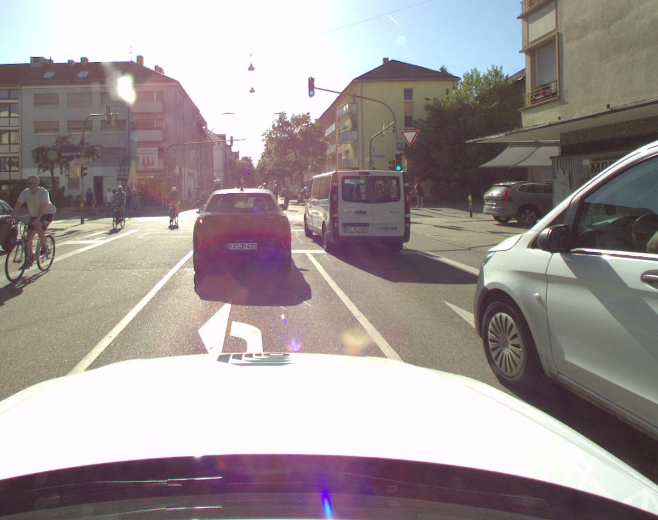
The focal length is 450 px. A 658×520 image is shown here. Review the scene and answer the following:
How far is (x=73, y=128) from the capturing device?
39927 mm

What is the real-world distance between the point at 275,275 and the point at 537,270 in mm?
4986

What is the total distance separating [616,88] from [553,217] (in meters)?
9.57

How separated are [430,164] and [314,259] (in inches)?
1329

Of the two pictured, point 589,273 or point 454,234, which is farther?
point 454,234

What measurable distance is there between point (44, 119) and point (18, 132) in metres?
3.92

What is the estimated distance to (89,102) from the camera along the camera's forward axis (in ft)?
131

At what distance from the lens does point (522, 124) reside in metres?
14.2

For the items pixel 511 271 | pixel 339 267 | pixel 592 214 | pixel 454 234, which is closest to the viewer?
pixel 592 214

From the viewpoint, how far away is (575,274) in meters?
3.10

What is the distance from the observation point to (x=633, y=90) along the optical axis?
10487 millimetres

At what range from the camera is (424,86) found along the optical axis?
1774 inches

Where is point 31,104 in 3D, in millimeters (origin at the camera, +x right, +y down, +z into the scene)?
(-29956, -15035, 38618)

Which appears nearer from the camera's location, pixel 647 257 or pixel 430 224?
pixel 647 257

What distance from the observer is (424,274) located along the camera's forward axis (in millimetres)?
8485

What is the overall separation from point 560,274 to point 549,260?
0.15 m

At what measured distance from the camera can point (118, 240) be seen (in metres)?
12.9

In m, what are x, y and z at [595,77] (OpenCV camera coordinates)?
(6.22, -4.37, 11.41)

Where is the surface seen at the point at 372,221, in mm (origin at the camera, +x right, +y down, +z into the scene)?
(892, -887, 10335)

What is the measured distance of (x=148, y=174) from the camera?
41.7 metres

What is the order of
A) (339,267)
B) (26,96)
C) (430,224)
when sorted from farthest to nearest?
(26,96) > (430,224) > (339,267)

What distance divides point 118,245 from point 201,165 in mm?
54988

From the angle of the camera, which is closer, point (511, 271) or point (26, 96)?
point (511, 271)
